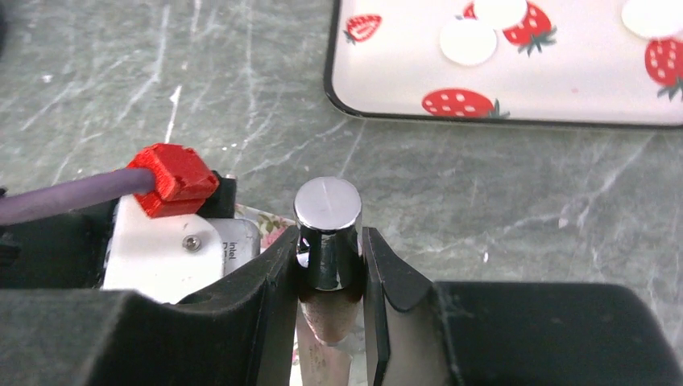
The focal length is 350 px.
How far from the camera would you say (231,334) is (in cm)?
5.5

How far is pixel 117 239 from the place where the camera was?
10.4cm

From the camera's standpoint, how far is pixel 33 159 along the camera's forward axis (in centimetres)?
40.0

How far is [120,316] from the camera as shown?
0.034 metres

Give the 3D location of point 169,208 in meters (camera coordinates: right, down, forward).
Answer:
(-0.052, 0.005, 0.102)

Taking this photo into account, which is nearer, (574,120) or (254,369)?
(254,369)

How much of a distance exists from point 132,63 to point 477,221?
0.422m

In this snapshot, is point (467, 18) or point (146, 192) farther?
point (467, 18)

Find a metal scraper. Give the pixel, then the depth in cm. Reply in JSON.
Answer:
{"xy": [328, 211], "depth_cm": 10.7}

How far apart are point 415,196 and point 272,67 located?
0.208 meters

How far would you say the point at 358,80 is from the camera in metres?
0.359

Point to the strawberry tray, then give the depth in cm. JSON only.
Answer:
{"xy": [565, 92], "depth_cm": 32.8}

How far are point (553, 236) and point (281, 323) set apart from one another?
294 millimetres

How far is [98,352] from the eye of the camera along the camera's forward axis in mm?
31

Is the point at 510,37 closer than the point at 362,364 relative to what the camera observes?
No

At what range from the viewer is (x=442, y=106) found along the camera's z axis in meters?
0.341

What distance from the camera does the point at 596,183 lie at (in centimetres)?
31.2

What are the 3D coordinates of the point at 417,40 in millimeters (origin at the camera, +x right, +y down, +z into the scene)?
(72, -156, 360)

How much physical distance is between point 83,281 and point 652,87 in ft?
1.473
